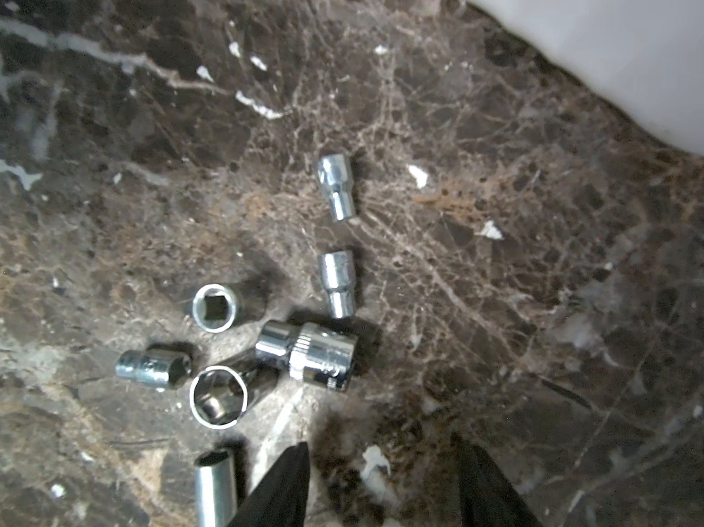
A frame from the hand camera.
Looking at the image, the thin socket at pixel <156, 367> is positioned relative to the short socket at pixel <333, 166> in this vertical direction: down.
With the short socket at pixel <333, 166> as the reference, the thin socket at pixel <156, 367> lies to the left in the picture.
